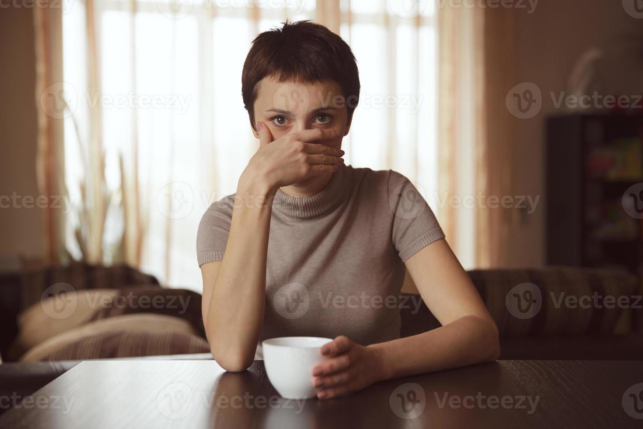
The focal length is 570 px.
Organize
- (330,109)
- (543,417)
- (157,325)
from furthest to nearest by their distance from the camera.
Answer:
(157,325) → (330,109) → (543,417)

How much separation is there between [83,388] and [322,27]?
0.87 metres

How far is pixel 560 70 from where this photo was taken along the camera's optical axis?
4605mm

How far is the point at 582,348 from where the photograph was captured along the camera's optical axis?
158 centimetres

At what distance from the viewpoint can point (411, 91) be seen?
4.20m

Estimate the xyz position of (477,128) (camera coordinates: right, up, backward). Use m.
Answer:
(1.18, 0.65, -4.34)

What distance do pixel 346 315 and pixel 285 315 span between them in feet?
0.44

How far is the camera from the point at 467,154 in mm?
4367

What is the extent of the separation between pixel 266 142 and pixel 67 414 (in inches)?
25.4

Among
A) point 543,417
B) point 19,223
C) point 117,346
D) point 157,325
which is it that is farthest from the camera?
point 19,223

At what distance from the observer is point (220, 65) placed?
393cm

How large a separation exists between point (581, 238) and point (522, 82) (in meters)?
1.31

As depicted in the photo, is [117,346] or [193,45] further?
[193,45]

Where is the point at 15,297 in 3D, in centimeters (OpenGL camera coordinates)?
(-176, -47, -330)

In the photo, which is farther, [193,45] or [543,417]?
[193,45]

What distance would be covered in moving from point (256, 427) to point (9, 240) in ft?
12.0

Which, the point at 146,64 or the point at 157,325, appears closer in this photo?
the point at 157,325

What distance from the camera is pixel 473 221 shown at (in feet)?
14.4

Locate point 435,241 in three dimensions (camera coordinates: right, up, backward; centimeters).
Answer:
(24, -6, -122)

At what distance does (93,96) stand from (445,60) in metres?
2.50

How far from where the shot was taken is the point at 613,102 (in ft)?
14.6

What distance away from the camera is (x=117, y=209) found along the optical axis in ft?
12.2

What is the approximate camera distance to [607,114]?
13.9 ft
